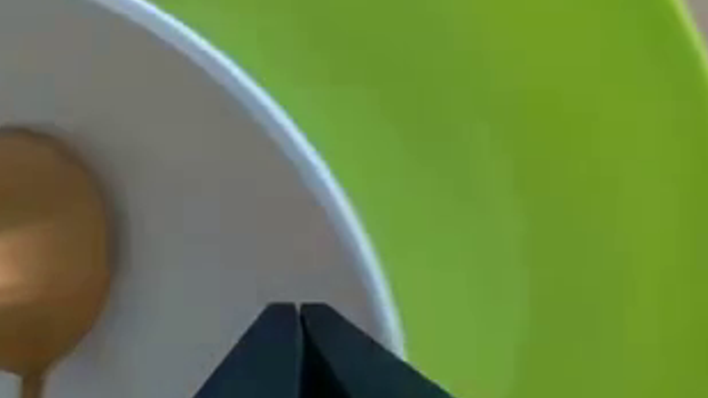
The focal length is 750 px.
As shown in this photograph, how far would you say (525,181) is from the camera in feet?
0.63

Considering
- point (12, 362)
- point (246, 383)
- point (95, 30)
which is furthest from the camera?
point (12, 362)

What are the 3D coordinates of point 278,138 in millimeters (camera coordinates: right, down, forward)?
(-17, -13, 161)

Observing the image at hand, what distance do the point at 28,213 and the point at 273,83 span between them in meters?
0.07

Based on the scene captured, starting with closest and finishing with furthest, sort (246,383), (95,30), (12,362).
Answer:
(246,383) → (95,30) → (12,362)

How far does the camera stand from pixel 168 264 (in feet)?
0.58

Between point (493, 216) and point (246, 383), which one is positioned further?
point (493, 216)

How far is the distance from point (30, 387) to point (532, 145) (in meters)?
0.14

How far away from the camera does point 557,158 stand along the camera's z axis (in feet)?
0.63

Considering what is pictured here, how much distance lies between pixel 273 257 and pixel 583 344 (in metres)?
0.08

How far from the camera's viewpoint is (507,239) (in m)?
0.20

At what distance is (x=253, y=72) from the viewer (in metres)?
0.18

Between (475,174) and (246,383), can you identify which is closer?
(246,383)

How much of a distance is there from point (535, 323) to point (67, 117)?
0.414 ft

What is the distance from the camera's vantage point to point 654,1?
18.1cm

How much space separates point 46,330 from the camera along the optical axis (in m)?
0.17

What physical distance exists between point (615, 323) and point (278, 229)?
88 mm

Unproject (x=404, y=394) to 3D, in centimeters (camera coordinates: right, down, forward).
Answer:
(0.5, 2.0, 7.7)

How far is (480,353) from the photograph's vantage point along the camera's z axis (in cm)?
19.9

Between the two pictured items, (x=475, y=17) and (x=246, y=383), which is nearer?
(x=246, y=383)

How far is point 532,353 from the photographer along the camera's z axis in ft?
0.65

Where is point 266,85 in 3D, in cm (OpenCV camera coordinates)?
(-2.2, -2.8, 18.4)
